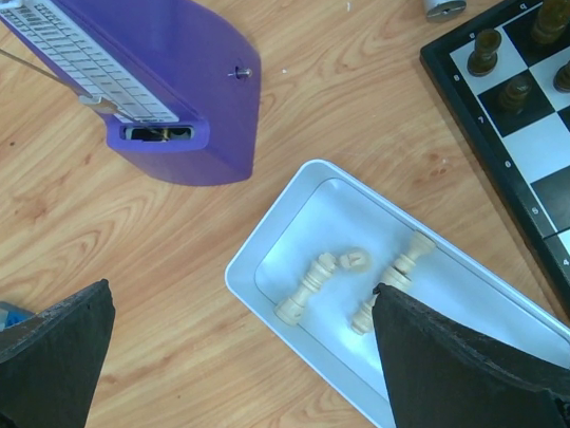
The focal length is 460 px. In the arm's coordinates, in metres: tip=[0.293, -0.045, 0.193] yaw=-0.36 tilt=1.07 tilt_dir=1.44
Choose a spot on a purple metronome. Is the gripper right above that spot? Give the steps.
Purple metronome: at (153, 58)
Spot straight below the gripper: (342, 298)
Offset right in the picture ≈ -0.073 m
Offset up in the picture ≈ 0.124 m
Picture right, in the arm's axes = (cos(yaw), sin(yaw)) = (cos(-0.36), sin(-0.36)) = (0.936, -0.352)
Picture up, in the arm's axes = (-sin(yaw), cos(yaw)) = (0.352, 0.936)
Move = offset right × picture right + offset up × picture up = -0.073 × (0.936, -0.352) + 0.124 × (0.352, 0.936) = (-0.025, 0.142) m
Goal = tip + move = (0.293, -0.045) + (-0.025, 0.142) = (0.268, 0.097) m
Length of the move = √((-0.025)² + 0.142²) = 0.144 m
Lined up (within 0.02 m)? 0.144 ≥ 0.02, so no
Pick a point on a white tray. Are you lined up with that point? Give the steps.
White tray: at (329, 215)
Spot straight below the gripper: (342, 298)
Offset right in the picture ≈ -0.007 m
Offset up in the picture ≈ 0.058 m
Picture right, in the arm's axes = (cos(yaw), sin(yaw)) = (cos(-0.36), sin(-0.36)) = (0.936, -0.352)
Picture up, in the arm's axes = (-sin(yaw), cos(yaw)) = (0.352, 0.936)
Move = offset right × picture right + offset up × picture up = -0.007 × (0.936, -0.352) + 0.058 × (0.352, 0.936) = (0.014, 0.057) m
Goal = tip + move = (0.293, -0.045) + (0.014, 0.057) = (0.307, 0.012) m
Length of the move = √(0.014² + 0.057²) = 0.059 m
Lined up (within 0.02 m)? 0.059 ≥ 0.02, so no
